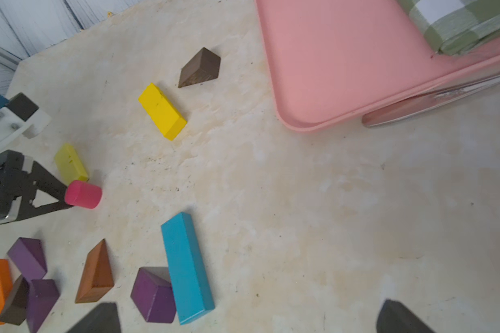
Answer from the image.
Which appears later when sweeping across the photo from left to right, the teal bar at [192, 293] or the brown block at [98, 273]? The teal bar.
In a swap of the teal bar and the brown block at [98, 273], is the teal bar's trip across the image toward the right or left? Left.
